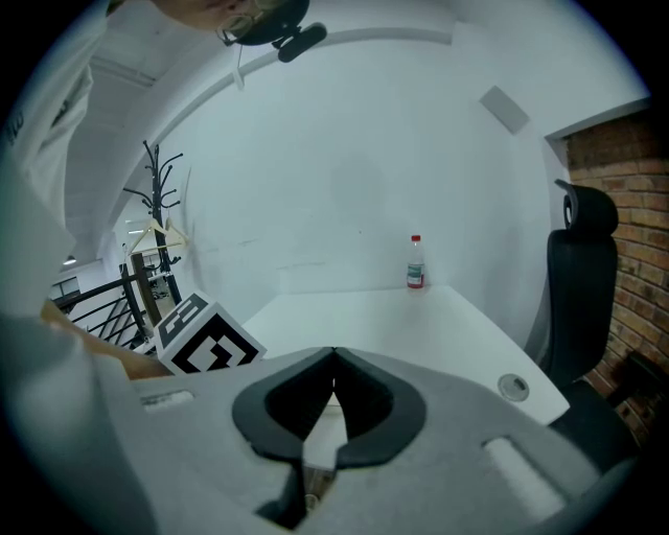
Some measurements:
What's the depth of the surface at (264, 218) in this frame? Approximately 70.9 cm.
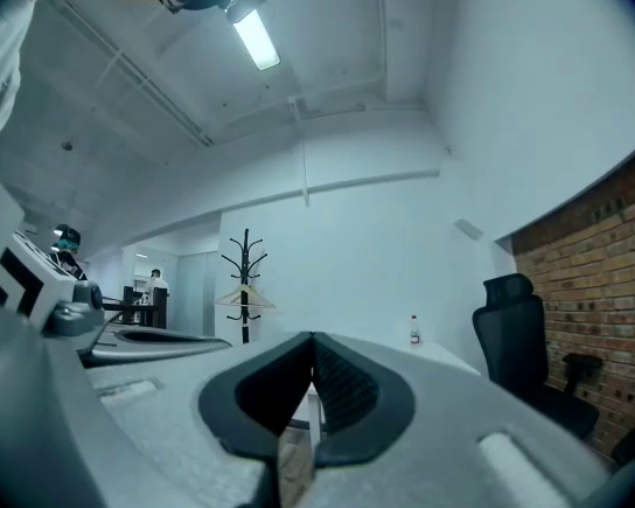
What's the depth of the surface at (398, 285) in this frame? Approximately 130.0 cm.
